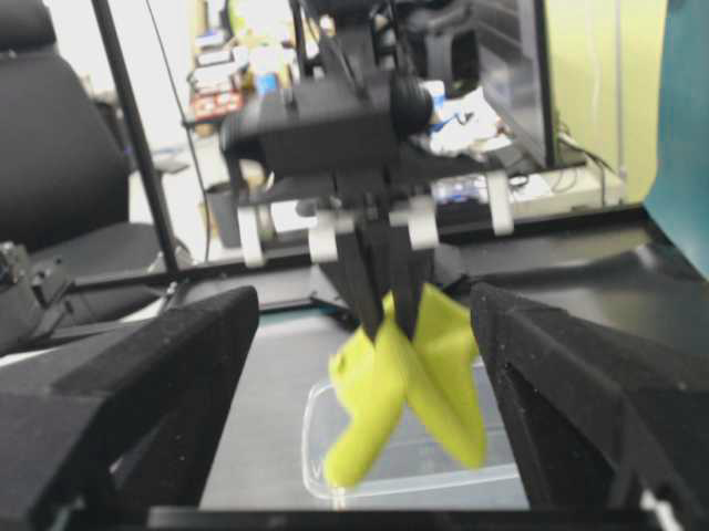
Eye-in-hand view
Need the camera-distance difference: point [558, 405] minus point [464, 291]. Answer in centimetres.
-65.8 centimeters
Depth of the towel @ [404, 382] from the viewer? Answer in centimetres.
33.2 centimeters
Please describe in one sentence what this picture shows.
A wrist-camera view shows dark gripper fingers in the foreground and, beyond them, another dark robotic gripper above a yellow cloth and a clear, shallow container on a grey table, with a cluttered workspace behind.
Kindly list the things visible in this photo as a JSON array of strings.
["gripper fingers", "robotic arm with gripper", "yellow cloth", "clear shallow container", "grey table", "black chair", "monitor", "cables", "black metal frame"]
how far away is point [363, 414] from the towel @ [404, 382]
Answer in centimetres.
2.4 centimeters
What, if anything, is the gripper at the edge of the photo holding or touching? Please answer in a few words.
Nothing.
